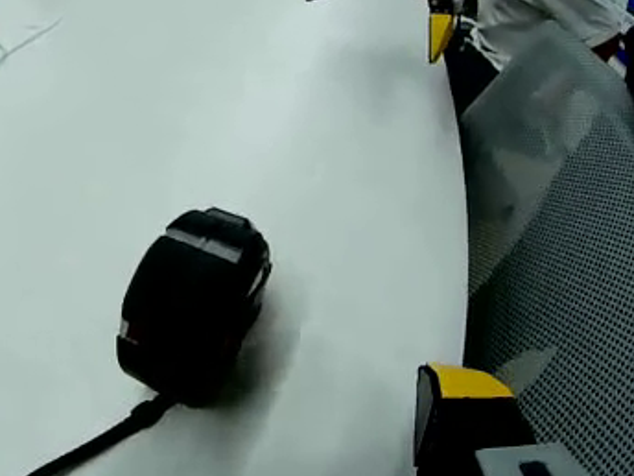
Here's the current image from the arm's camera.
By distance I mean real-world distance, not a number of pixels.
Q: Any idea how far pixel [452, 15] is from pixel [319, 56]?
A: 20.1 centimeters
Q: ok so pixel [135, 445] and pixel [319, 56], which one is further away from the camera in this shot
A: Pixel [319, 56]
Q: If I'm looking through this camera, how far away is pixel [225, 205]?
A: 27.7 centimeters
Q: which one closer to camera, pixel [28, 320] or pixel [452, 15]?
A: Pixel [28, 320]
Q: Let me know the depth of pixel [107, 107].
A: 32.5 centimeters
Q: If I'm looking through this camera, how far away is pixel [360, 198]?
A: 30.8 centimeters
